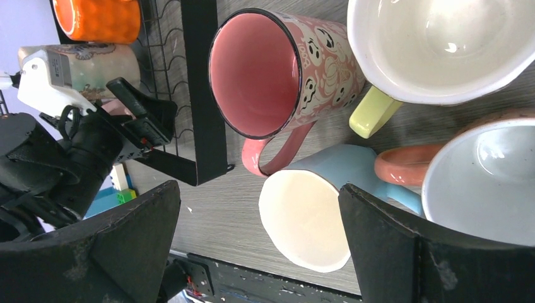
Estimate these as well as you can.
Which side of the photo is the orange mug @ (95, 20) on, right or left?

left

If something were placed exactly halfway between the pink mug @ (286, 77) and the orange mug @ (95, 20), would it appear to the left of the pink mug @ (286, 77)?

yes

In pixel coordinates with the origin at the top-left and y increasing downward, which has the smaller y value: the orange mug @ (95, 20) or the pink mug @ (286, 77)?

the orange mug

